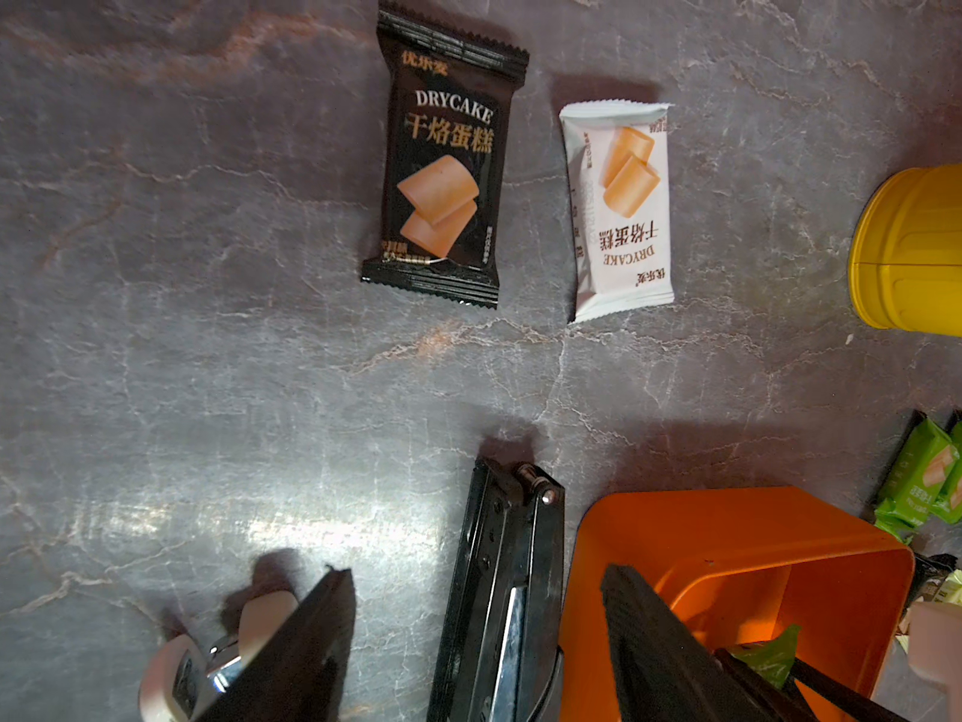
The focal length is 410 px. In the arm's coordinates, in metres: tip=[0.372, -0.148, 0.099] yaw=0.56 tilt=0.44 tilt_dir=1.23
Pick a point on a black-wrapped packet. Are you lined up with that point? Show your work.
Black-wrapped packet: pixel (458, 73)
Where the gripper would land: (410, 443)
Gap right in the picture: about 0.018 m
Gap up in the picture: about 0.129 m
Picture right, in the arm's axes = (cos(yaw), sin(yaw)) = (cos(0.56), sin(0.56)) = (0.847, 0.531)
Picture up, in the arm's axes = (-sin(yaw), cos(yaw)) = (-0.531, 0.847)
Move = gap right * picture right + gap up * picture up = 0.018 * (0.847, 0.531) + 0.129 * (-0.531, 0.847) = (-0.053, 0.119) m
Goal = tip + move = (0.372, -0.148) + (-0.053, 0.119) = (0.319, -0.029) m
Distance to move = sqrt((-0.053)^2 + 0.119^2) = 0.130 m
Lined up (within 0.02 m)? 0.130 >= 0.02, so no
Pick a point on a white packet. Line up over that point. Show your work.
White packet: pixel (614, 131)
Where the gripper would land: (410, 443)
Gap right in the picture: about 0.085 m
Gap up in the picture: about 0.118 m
Picture right, in the arm's axes = (cos(yaw), sin(yaw)) = (cos(0.56), sin(0.56)) = (0.847, 0.531)
Picture up, in the arm's axes = (-sin(yaw), cos(yaw)) = (-0.531, 0.847)
Move = gap right * picture right + gap up * picture up = 0.085 * (0.847, 0.531) + 0.118 * (-0.531, 0.847) = (0.009, 0.145) m
Goal = tip + move = (0.372, -0.148) + (0.009, 0.145) = (0.381, -0.003) m
Distance to move = sqrt(0.009^2 + 0.145^2) = 0.145 m
Lined up to begin with (within 0.02 m)? 0.145 >= 0.02, so no
